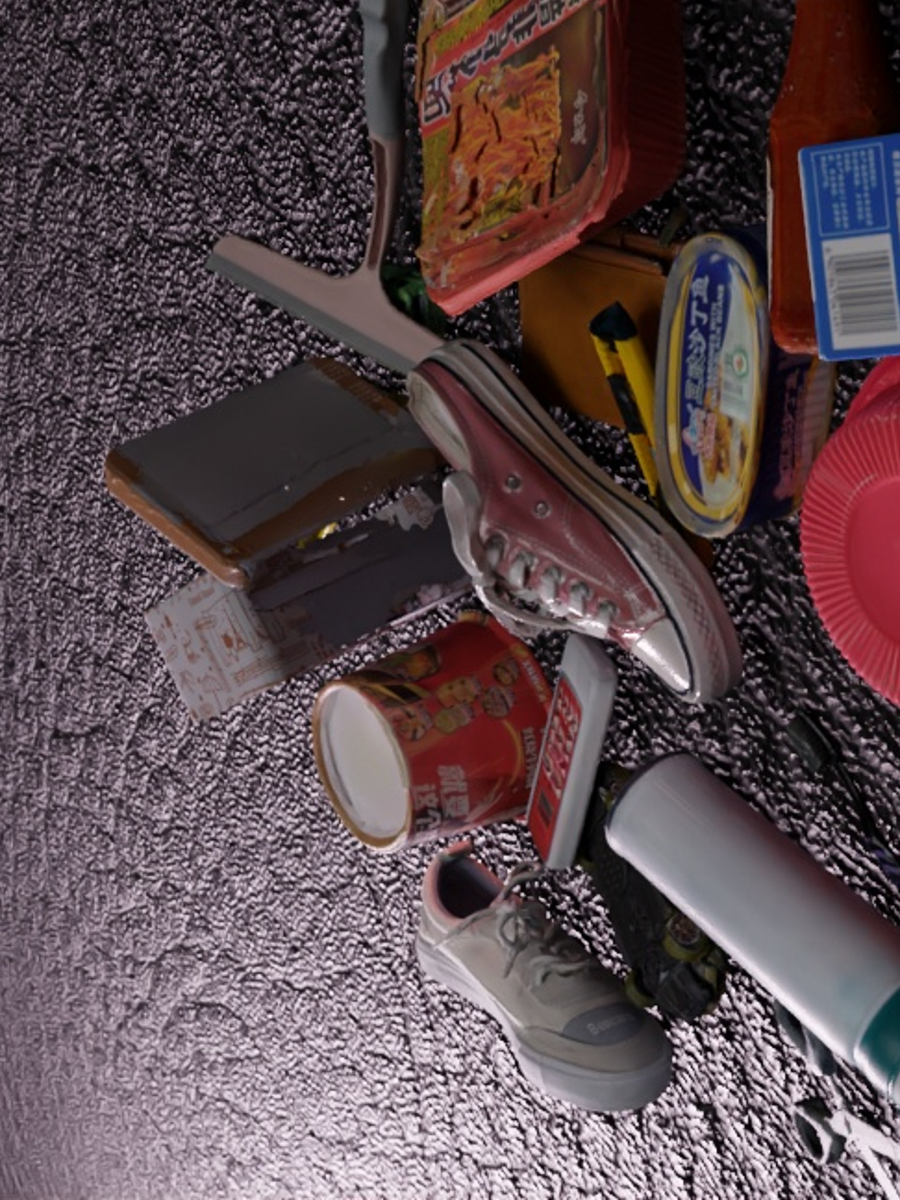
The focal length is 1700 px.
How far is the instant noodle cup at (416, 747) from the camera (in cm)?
104.0
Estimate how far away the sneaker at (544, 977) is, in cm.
103.1
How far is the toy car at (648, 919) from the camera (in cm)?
95.4
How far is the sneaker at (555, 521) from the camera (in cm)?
88.1
